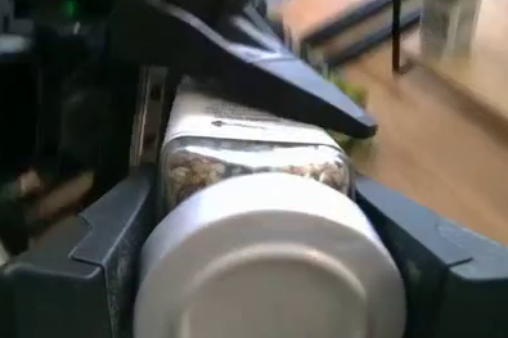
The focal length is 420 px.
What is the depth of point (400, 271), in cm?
7.0
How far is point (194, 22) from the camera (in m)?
0.116
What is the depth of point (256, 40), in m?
0.126
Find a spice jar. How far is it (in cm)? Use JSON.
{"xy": [228, 140], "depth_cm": 8.9}
